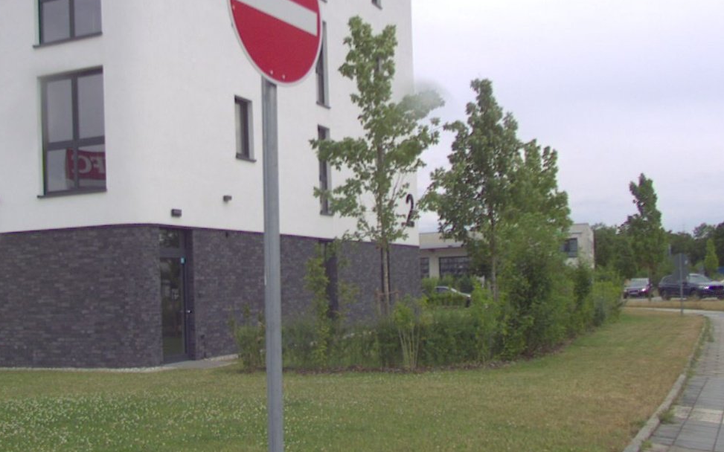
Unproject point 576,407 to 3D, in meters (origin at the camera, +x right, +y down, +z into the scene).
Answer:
(2.27, 1.92, 8.44)

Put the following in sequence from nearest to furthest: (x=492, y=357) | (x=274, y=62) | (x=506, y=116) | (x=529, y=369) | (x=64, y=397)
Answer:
1. (x=274, y=62)
2. (x=64, y=397)
3. (x=529, y=369)
4. (x=492, y=357)
5. (x=506, y=116)

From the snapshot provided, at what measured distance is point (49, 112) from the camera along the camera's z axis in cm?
1562

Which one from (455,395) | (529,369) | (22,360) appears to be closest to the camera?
(455,395)

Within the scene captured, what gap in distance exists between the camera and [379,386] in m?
10.3

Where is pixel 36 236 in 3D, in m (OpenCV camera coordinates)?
(-6.92, 0.20, 14.98)

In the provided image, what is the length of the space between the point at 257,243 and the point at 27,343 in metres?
6.09

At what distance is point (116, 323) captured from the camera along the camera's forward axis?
14341mm

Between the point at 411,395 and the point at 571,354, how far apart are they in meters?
6.51

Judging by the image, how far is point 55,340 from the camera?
14693 mm

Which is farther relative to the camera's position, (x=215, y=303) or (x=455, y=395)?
(x=215, y=303)

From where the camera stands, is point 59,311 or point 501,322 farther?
point 59,311

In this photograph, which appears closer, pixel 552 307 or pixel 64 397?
pixel 64 397

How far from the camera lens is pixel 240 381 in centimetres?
1150

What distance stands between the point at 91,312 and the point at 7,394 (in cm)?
385

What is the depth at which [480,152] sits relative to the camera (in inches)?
773

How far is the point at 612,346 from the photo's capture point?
17494mm

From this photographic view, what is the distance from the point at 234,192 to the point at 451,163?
596 centimetres

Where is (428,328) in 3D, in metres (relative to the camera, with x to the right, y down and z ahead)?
(1.05, 1.65, 12.44)

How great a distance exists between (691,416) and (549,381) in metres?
2.59

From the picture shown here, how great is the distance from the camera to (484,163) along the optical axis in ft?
64.9

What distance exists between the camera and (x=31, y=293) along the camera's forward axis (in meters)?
14.9

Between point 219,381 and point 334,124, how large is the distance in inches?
507
